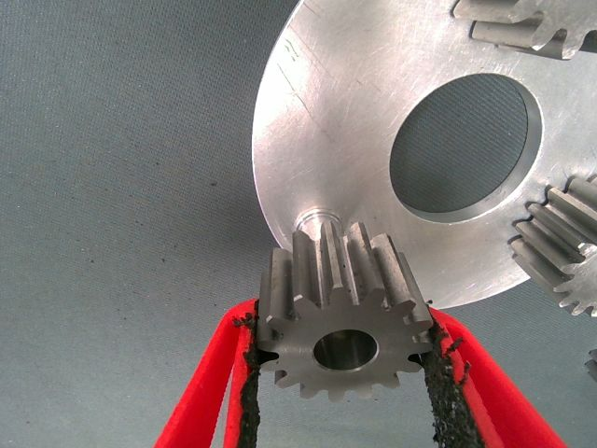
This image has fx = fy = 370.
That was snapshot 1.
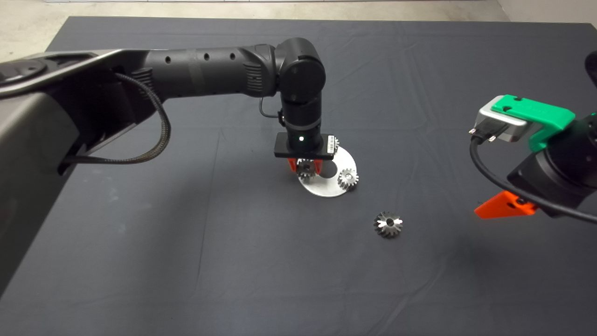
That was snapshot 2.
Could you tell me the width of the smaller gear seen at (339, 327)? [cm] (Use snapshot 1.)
Approximately 4 centimetres.
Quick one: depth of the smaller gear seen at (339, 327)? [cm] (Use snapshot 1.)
It's about 8 centimetres away.
